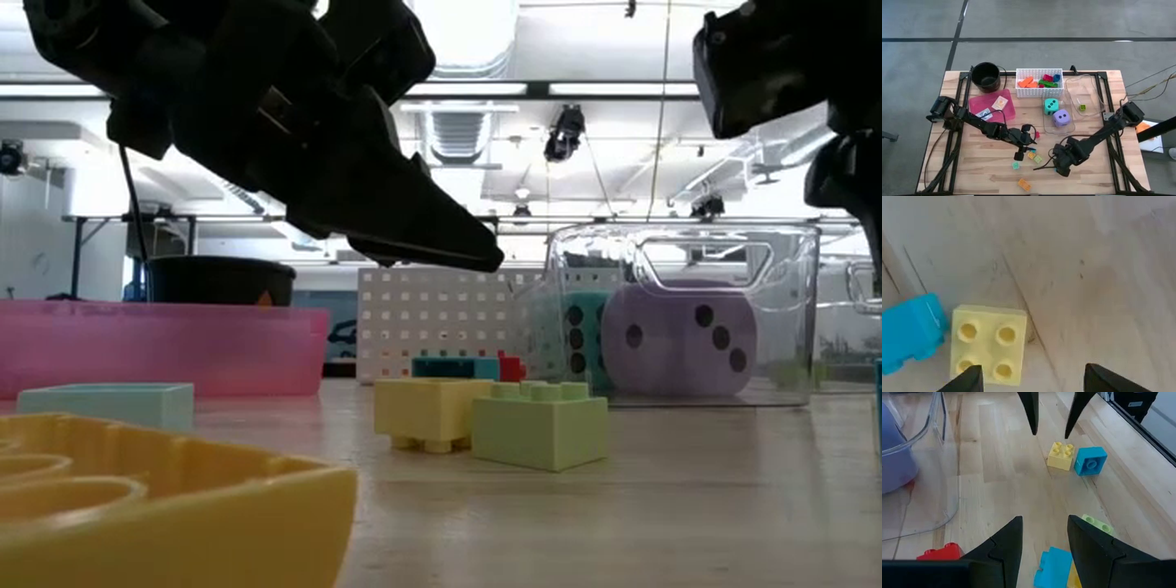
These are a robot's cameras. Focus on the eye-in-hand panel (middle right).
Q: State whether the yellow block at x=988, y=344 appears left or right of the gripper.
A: left
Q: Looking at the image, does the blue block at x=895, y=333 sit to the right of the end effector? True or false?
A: False
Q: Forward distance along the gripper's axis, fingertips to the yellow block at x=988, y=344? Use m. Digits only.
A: 0.019
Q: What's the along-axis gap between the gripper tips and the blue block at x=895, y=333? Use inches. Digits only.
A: 0.4
